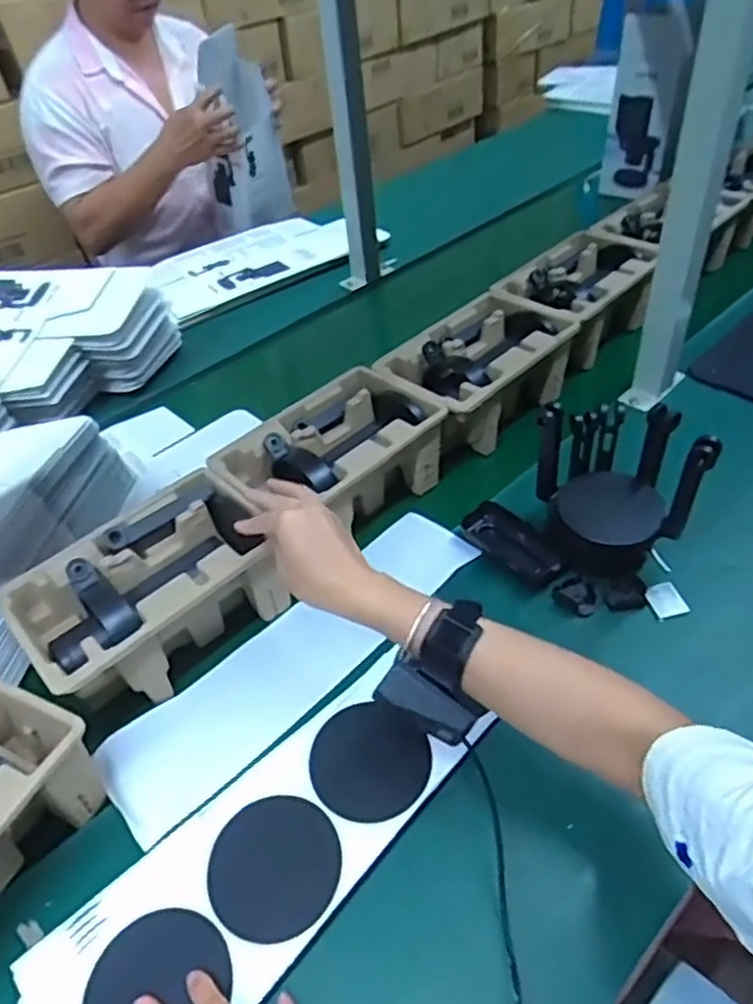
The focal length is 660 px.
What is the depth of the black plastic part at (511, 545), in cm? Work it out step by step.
Endpoints: (469, 513), (557, 579)
Physical size ~ 11.1 cm
Apparent size = sqrt((557 - 469)**2 + (579 - 513)**2) = 110 px
Depth = focal length * physical size / apparent size = 660 * 11.1 / 110 = 66.6 cm
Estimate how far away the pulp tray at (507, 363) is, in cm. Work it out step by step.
Endpoints: (444, 441), (580, 326)
Physical size ~ 21.8 cm
Apparent size = sqrt((580 - 444)**2 + (441 - 326)**2) = 178 px
Depth = focal length * physical size / apparent size = 660 * 21.8 / 178 = 80.8 cm
